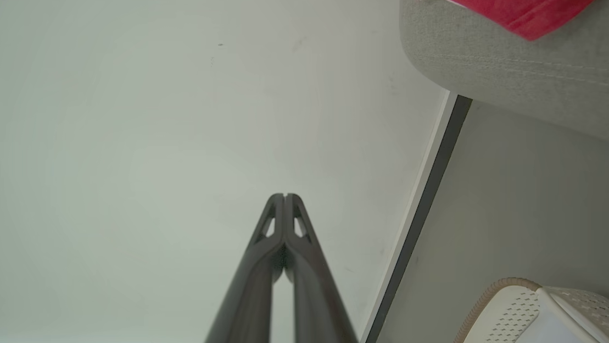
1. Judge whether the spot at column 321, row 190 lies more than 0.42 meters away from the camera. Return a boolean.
True
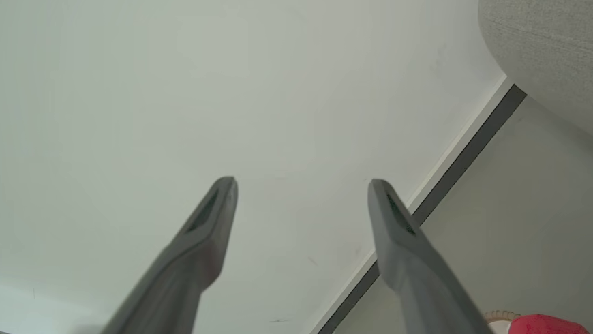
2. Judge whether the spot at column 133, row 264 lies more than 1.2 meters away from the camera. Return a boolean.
False
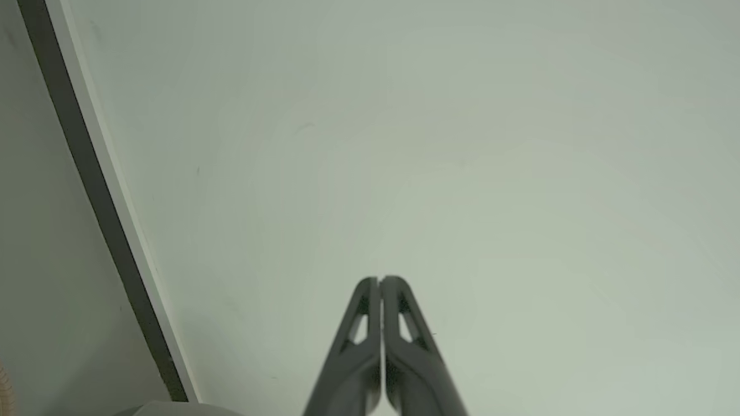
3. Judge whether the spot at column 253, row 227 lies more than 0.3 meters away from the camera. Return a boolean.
True
